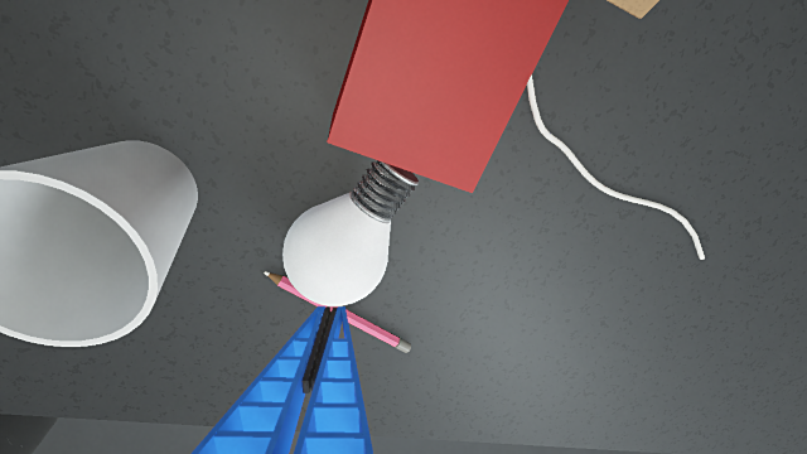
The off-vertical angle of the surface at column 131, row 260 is 8 deg.
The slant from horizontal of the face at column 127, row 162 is 82 deg.
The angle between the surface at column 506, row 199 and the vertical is 90 deg.
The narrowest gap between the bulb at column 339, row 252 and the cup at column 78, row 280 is 1.8 in.
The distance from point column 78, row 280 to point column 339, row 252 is 4.7 in.
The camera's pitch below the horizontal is 62 deg.
